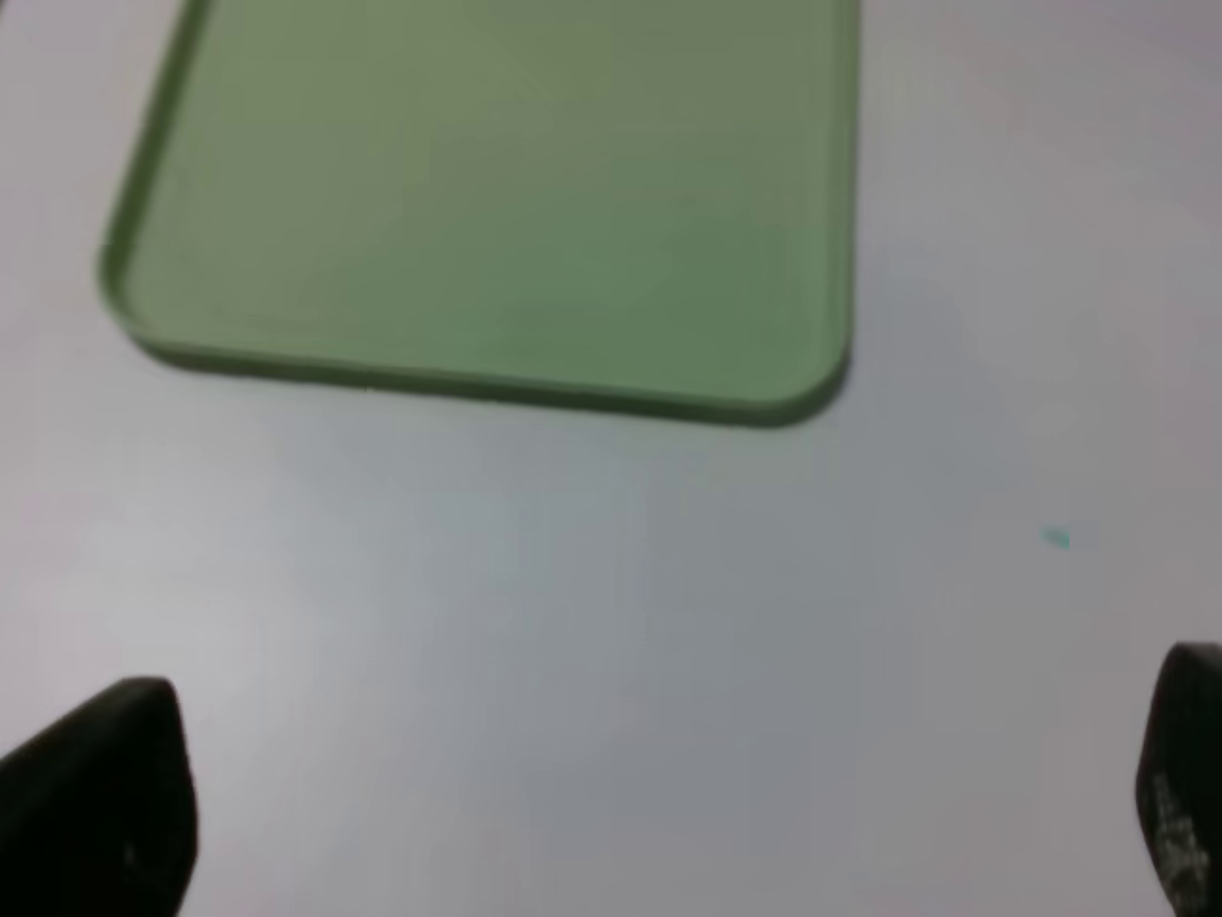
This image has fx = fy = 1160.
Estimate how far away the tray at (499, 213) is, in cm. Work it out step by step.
Real size ≈ 26.8 cm
Edges: (122, 195), (852, 214)
Size in pixels = √((852 - 122)² + (214 - 195)²) = 730 px
Distance = focal length × real size / size in pixels = 1160 × 26.8 / 730 = 42.6 cm
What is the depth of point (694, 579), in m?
0.38
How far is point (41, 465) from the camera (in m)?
0.39
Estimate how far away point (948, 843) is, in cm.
35.6
